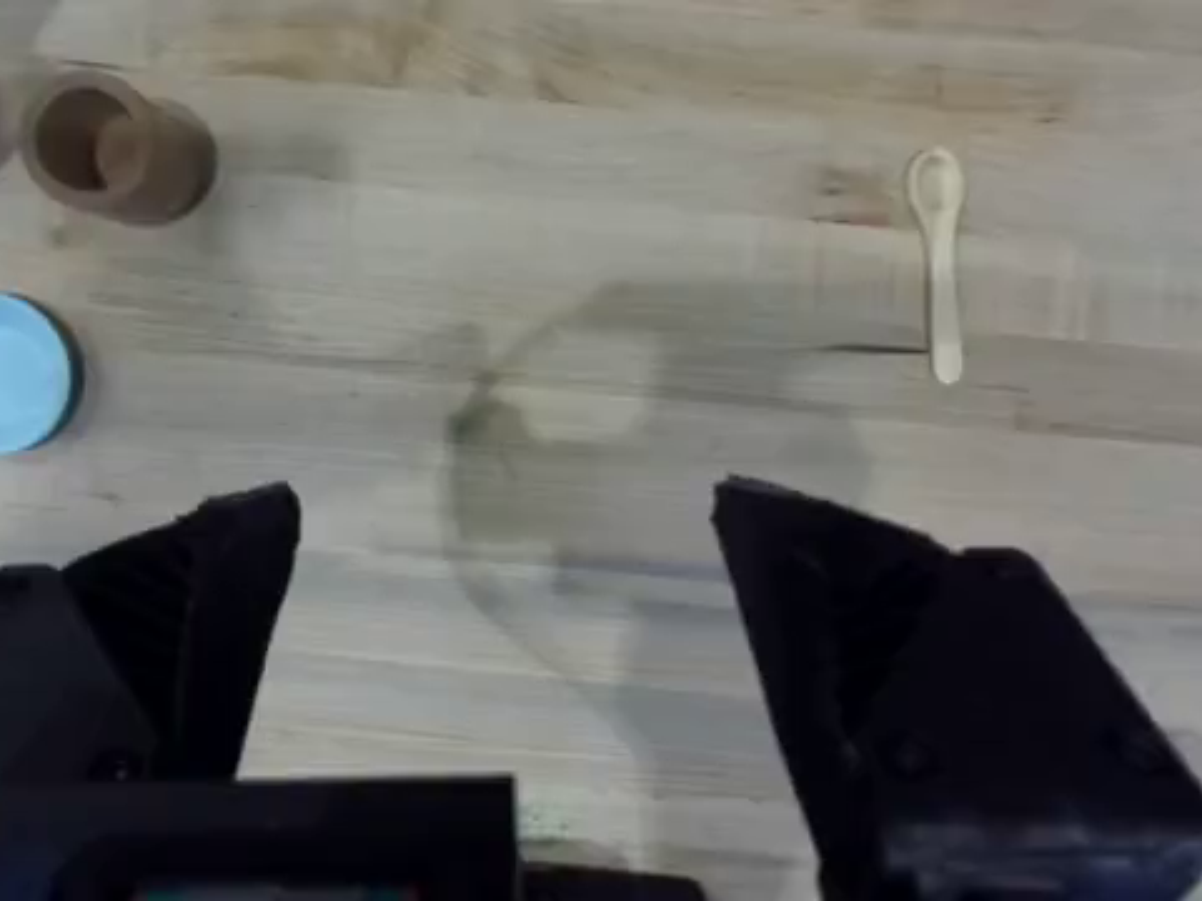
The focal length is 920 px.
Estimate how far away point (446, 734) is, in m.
0.47
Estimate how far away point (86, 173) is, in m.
0.42
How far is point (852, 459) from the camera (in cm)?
45.0
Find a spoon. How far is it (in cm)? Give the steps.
Pixel: (935, 186)
Edge pixels: (936, 148), (936, 376)
Apparent size = 376 - 148 = 228 px
True size ≈ 10.9 cm
Distance from the camera = focal length * true size / apparent size = 920 * 10.9 / 228 = 44.0 cm
